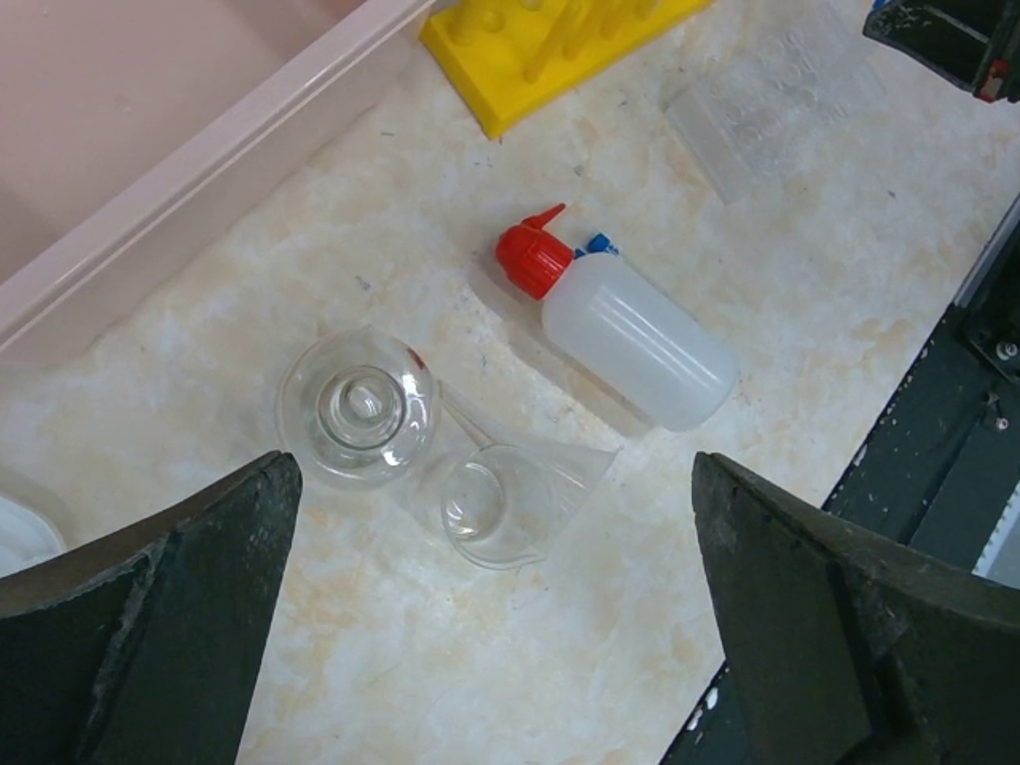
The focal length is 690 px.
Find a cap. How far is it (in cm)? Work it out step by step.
Position in the image: (534, 258)
Opposite edges: (524, 221), (559, 278)
Size in pixels = √((559 − 524)² + (278 − 221)²) = 67 px
Actual size ≈ 3.7 cm
Depth = focal length × actual size ÷ size in pixels = 690 × 3.7 ÷ 67 = 38.1 cm
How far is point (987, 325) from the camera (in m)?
0.49
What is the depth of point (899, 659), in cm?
7.3
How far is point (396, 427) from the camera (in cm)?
31.9
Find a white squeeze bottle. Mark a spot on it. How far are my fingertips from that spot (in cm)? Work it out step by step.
Where the fingertips would meet: at (492, 472), depth ≈ 14.9 cm
White squeeze bottle: at (614, 322), depth ≈ 36.9 cm
Forward = object depth − fingertip depth = 36.9 − 14.9 = 22.0 cm
Right of the fingertips ≈ 6.5 cm
Down from the fingertips ≈ -5.1 cm
Total distance = √(forward² + right² + down²) = √(22.0² + 6.5² + (-5.1)²) = 23.5 cm
